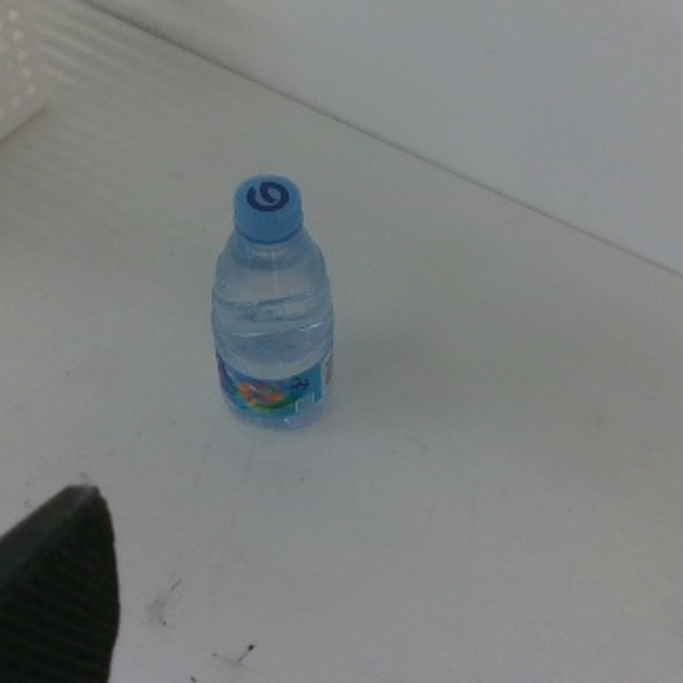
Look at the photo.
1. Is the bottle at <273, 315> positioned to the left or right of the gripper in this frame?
left
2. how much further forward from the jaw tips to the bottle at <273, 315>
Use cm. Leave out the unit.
34.1
